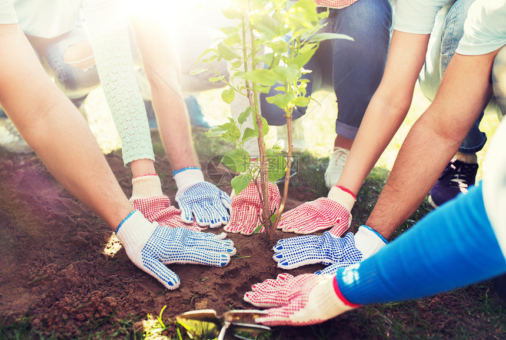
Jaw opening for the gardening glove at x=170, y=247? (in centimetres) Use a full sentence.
The true width of the gardening glove at x=170, y=247 is 10.8 cm.

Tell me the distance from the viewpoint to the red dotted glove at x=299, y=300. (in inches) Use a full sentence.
The estimated depth of the red dotted glove at x=299, y=300 from the camera is 26.8 in.

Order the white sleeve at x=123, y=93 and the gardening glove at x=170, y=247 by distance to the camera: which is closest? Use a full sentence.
Comparing how far the white sleeve at x=123, y=93 and the gardening glove at x=170, y=247 are from the camera, the nearer is the gardening glove.

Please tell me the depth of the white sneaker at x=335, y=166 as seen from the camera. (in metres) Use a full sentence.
In this image, the depth of the white sneaker at x=335, y=166 is roughly 1.190 m.

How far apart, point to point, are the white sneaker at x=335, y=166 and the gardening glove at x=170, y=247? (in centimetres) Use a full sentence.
The white sneaker at x=335, y=166 and the gardening glove at x=170, y=247 sit about 55.7 cm from each other.

